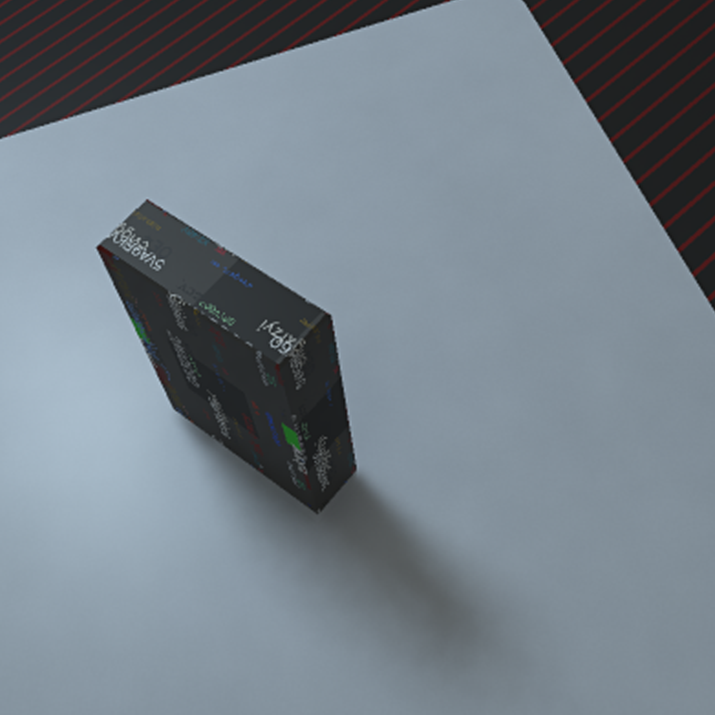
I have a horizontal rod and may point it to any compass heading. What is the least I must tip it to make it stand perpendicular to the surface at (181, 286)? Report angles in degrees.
89
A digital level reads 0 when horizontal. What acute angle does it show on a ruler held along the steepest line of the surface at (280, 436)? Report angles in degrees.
90
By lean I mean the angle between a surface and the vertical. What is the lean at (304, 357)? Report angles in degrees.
1
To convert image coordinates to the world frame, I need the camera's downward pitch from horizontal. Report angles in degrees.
58
